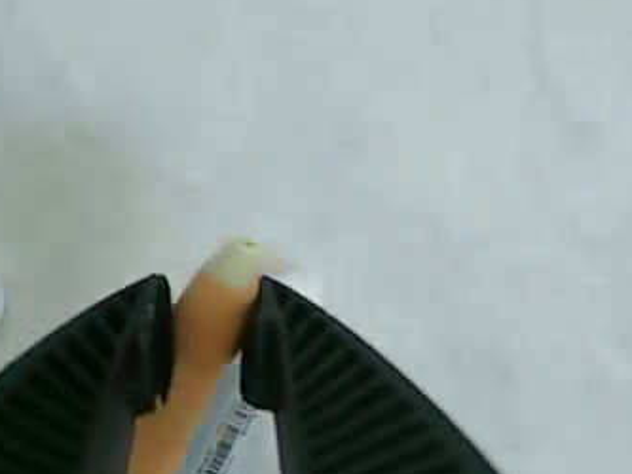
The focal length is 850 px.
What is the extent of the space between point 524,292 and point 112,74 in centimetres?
9.6

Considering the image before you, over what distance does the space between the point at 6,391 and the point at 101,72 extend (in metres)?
0.09

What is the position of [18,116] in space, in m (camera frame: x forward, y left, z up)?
(0.174, 0.063, 0.025)

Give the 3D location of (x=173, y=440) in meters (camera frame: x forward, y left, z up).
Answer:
(0.140, 0.023, -0.033)

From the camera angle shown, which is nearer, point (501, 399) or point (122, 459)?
point (122, 459)

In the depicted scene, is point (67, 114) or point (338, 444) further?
point (67, 114)

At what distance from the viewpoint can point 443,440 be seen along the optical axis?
3.94 inches

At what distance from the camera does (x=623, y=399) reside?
0.618 ft

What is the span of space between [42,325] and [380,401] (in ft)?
0.35

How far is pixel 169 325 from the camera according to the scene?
0.13 meters

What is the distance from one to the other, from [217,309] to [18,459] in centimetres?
4.4

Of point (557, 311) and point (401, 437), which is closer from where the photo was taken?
point (401, 437)

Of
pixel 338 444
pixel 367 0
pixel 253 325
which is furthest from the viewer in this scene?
pixel 367 0

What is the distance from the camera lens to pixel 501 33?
16.7 cm

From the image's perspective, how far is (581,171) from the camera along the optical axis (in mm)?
174

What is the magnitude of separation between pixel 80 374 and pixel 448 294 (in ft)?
0.31

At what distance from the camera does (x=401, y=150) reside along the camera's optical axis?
17.4cm

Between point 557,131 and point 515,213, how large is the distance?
1.8 centimetres

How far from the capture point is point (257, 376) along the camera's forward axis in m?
0.13

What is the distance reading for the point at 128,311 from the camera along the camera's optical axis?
0.12 m

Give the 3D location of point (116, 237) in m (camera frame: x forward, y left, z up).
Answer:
(0.183, 0.043, 0.000)

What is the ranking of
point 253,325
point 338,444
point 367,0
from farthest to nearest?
point 367,0 → point 253,325 → point 338,444

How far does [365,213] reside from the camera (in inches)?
7.04
